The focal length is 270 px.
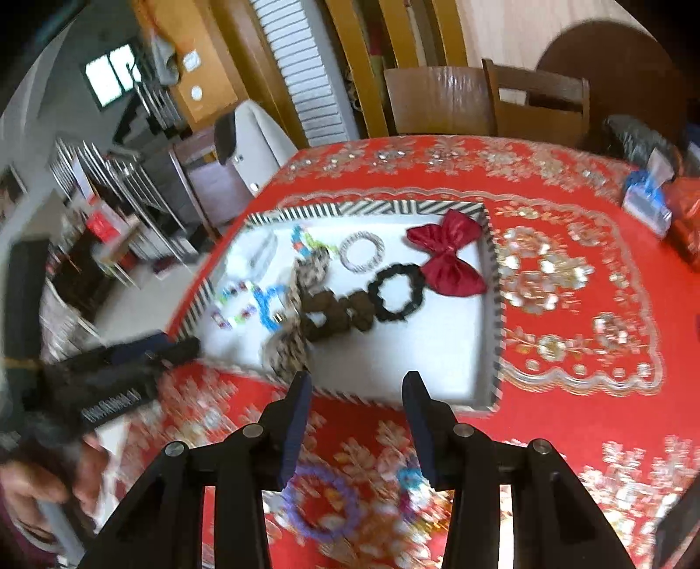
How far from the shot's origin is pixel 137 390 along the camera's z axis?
0.333 ft

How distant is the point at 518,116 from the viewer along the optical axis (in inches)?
22.19

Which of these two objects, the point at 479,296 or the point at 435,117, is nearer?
the point at 479,296

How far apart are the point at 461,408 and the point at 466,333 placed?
0.082m

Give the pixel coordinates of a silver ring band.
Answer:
(362, 252)

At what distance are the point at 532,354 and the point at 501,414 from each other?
62mm

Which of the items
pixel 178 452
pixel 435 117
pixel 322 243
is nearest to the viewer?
pixel 178 452

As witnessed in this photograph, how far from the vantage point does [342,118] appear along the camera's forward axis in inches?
35.23

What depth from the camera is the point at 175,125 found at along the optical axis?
219.5 cm

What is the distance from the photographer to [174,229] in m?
1.861

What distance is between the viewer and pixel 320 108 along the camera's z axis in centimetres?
86.2

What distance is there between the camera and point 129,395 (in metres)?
0.097

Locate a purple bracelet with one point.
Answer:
(320, 504)

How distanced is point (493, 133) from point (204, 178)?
104.4 cm

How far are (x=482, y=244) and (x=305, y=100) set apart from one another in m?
1.021

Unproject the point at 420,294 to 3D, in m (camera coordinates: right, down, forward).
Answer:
(0.063, -0.016, 0.249)

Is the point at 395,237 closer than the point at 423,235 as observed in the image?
No

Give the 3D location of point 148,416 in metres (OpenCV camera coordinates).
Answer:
(-0.267, 0.138, 0.257)

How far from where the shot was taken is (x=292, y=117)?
2.946ft
